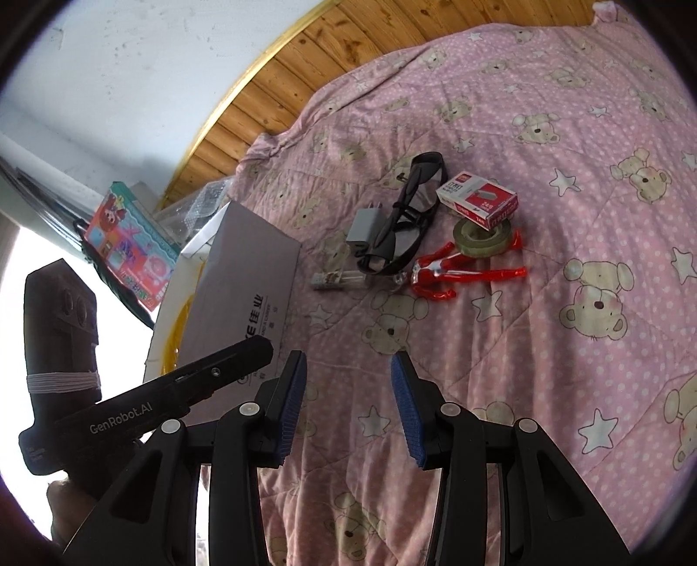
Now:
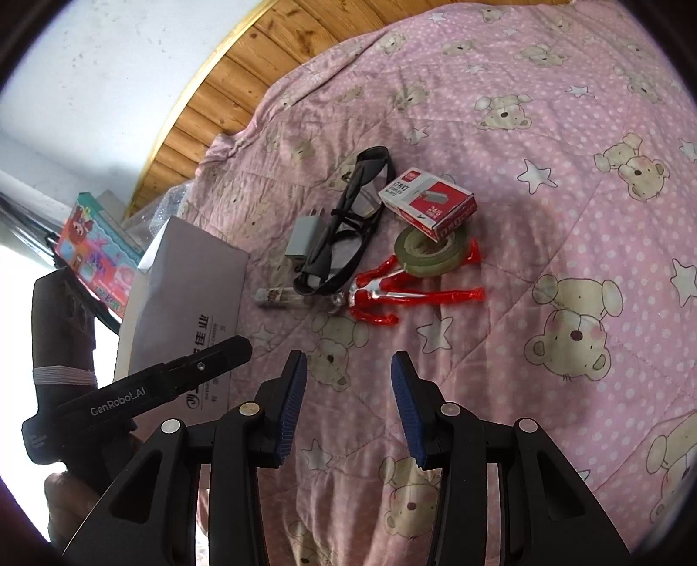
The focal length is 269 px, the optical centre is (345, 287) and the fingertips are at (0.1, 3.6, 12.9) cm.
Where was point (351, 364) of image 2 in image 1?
[411, 335]
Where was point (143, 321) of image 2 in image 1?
[198, 296]
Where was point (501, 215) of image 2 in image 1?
[537, 212]
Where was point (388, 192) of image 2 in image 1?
[445, 190]
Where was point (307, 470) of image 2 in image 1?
[362, 437]
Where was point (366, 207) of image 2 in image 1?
[419, 204]
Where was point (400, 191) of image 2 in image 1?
[455, 189]
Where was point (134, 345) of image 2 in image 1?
[183, 323]
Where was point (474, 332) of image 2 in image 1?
[519, 302]
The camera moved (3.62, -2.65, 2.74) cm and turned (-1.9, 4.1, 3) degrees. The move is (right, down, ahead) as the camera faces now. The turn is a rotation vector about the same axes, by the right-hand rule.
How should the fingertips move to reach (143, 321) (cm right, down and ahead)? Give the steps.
Same point in image 1: (198, 296)
Lens distortion: too large to triangulate
Depth ≈ 21.3 cm
Right of the camera ≈ -20.4 cm
Down from the camera ≈ 3.4 cm
From the fingertips = (right, down, depth) - fingertips = (-20.4, 3.4, 21.3) - (0.1, 3.6, 12.9) = (-20.5, -0.2, 8.4) cm
Would closing now pinch that exact spot? no
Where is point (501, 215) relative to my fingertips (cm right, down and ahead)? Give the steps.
Same point in image 1: (537, 212)
Lens distortion: too large to triangulate
Depth ≈ 14.9 cm
Right of the camera ≈ 10.2 cm
Down from the camera ≈ -4.7 cm
From the fingertips = (right, down, depth) - fingertips = (10.2, -4.7, 14.9) - (0.1, 3.6, 12.9) = (10.1, -8.3, 2.0) cm
Would closing now pinch that exact spot? no
